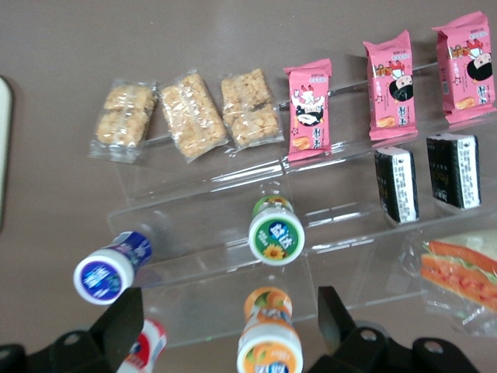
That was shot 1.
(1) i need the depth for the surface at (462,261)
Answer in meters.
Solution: 0.270
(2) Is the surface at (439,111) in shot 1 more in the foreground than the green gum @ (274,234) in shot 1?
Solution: No
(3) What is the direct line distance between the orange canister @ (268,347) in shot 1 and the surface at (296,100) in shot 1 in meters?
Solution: 0.272
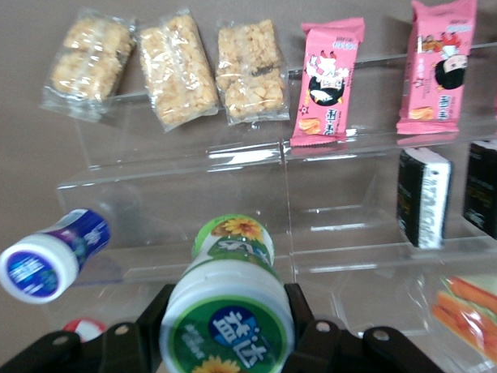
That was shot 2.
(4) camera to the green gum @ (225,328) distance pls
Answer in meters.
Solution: 0.116
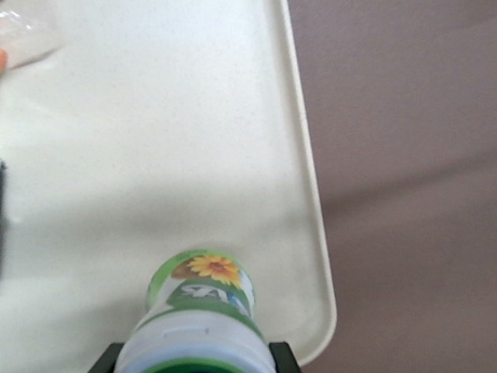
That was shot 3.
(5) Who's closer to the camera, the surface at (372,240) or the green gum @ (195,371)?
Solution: green gum @ (195,371)
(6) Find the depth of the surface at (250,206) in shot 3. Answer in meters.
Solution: 0.239
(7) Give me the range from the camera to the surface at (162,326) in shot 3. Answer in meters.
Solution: 0.121
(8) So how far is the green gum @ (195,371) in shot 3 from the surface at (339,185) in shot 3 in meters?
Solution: 0.157
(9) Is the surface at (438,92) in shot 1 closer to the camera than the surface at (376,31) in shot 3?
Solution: No
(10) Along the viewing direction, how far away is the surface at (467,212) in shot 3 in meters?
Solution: 0.252
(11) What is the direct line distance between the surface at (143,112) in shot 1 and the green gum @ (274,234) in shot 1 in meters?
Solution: 0.258
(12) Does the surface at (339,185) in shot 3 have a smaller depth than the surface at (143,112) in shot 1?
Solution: Yes
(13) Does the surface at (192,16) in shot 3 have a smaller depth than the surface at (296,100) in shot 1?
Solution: Yes
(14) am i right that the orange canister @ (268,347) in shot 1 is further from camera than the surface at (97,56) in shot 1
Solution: No
